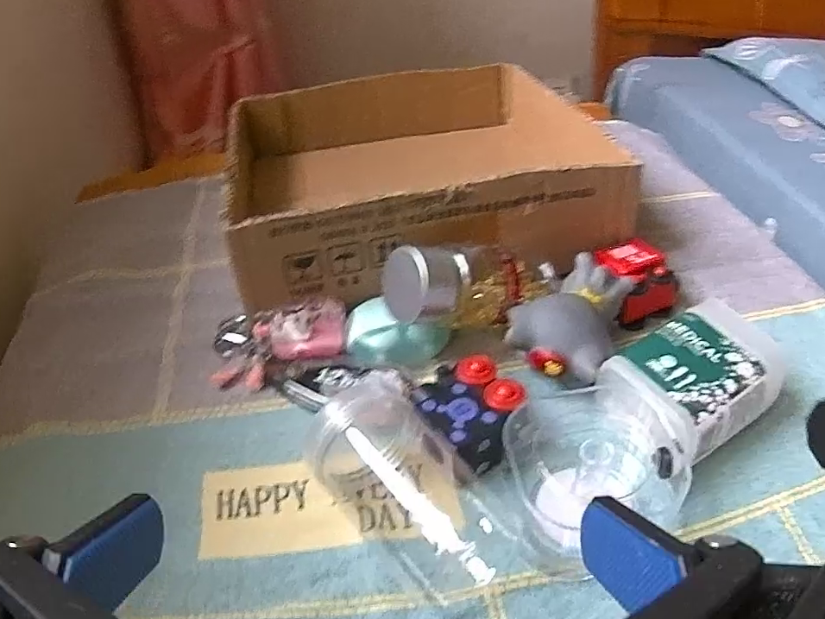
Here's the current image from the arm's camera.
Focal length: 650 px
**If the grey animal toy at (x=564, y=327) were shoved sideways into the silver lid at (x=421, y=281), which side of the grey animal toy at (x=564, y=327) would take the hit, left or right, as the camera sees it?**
Left

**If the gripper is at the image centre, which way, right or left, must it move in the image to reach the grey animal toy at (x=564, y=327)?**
Right

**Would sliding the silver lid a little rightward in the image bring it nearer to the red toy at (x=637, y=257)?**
Yes

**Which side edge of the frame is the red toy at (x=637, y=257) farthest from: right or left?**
Left

